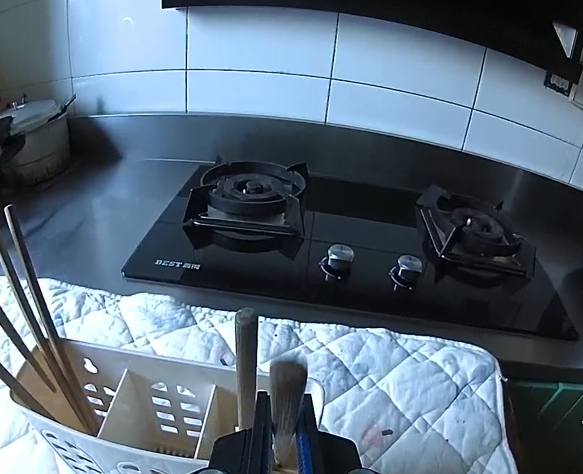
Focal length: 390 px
Report the depth value at point [153, 196]. (Unit: inches) Tell me briefly. -> 29.7 inches or so.
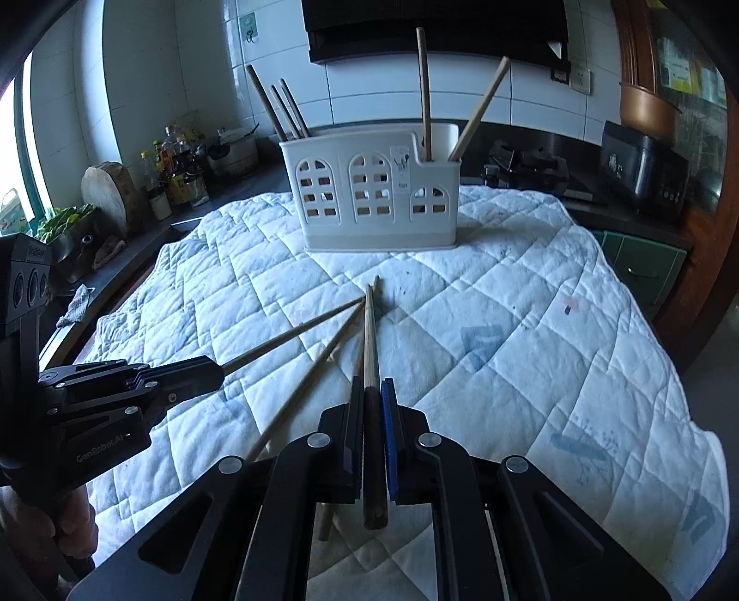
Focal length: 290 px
Report the depth value at point [324, 267]. (Unit: inches) Tell me briefly. -> 12.6 inches or so.
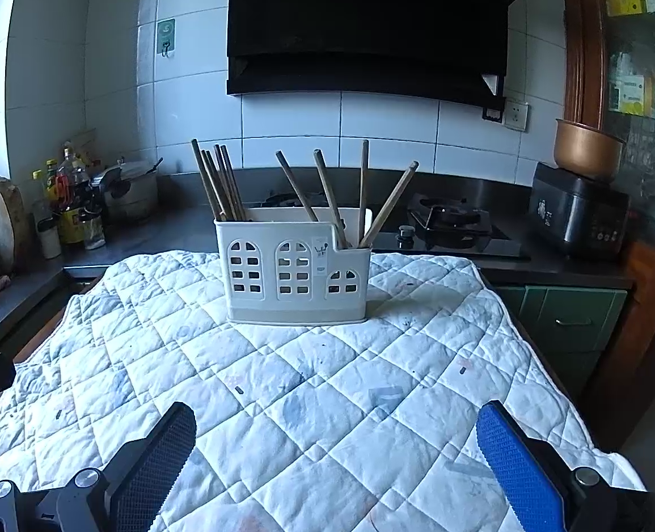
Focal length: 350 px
Report the depth value at point [76, 354]. (Unit: inches) Tell me briefly. -> 15.0 inches or so.
